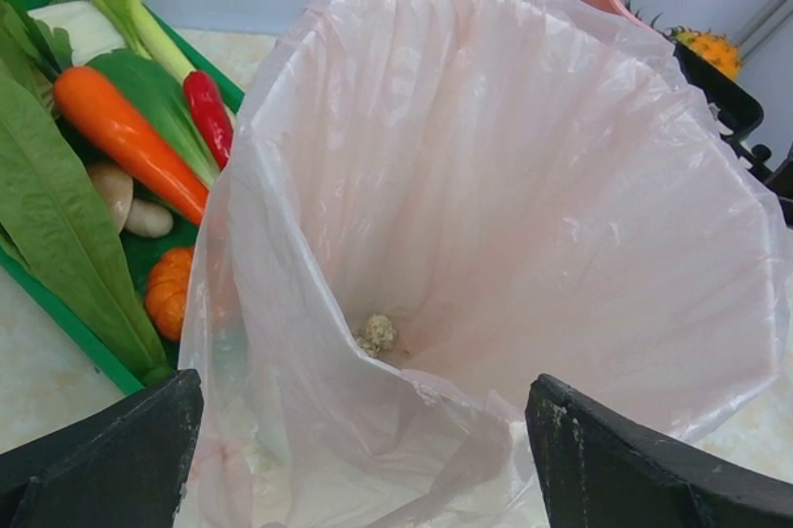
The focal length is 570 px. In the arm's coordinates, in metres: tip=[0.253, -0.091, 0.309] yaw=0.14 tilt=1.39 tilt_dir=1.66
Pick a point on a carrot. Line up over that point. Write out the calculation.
Carrot: at (96, 108)
Going straight down, the gripper lands at: (294, 479)
Error right in the picture ~ -0.146 m
Error up in the picture ~ 0.269 m
Picture right, in the arm's axes = (cos(yaw), sin(yaw)) = (cos(0.14), sin(0.14)) = (0.990, 0.140)
Picture up, in the arm's axes = (-sin(yaw), cos(yaw)) = (-0.140, 0.990)
Move = error right * picture right + error up * picture up = -0.146 * (0.990, 0.140) + 0.269 * (-0.140, 0.990) = (-0.182, 0.246) m
Goal = tip + move = (0.253, -0.091) + (-0.182, 0.246) = (0.071, 0.155) m
Distance to move = sqrt((-0.182)**2 + 0.246**2) = 0.306 m
Already lined up (within 0.02 m)? 0.306 >= 0.02, so no
